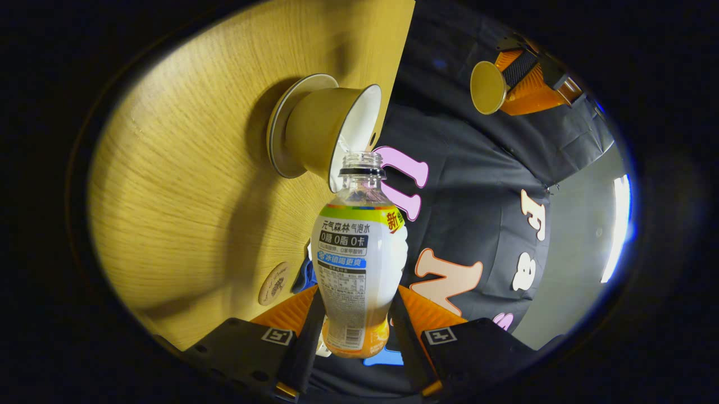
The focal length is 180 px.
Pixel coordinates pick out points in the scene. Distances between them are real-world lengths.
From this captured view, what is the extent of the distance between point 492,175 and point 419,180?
0.382 meters

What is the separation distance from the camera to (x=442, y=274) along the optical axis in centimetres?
61.1

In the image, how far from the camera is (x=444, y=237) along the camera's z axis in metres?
0.660

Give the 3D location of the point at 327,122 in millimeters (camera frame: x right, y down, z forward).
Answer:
(-22, -63, 104)

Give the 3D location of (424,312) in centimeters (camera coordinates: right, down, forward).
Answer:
(4.1, 7.7, 9.0)

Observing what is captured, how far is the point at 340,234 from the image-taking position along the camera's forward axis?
0.094 m

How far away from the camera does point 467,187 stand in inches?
27.07

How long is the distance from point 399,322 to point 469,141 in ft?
2.799

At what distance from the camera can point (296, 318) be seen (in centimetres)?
8.4

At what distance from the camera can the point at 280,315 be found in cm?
8.5

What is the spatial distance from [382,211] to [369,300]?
0.066m

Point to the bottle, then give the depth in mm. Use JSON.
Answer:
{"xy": [359, 264], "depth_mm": 93}

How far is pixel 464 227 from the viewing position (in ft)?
2.108

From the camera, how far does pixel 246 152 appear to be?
109 mm

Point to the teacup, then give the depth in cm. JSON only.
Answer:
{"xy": [328, 126], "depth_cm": 10.4}

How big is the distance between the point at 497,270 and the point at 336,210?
918mm

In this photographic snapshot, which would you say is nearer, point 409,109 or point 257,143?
point 257,143

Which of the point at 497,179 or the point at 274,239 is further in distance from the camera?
the point at 497,179

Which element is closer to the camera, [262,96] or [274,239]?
[262,96]
